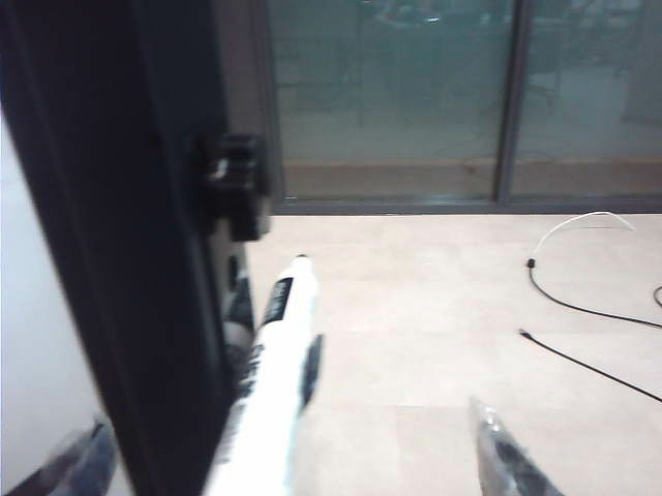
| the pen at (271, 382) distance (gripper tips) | 1.8 cm |
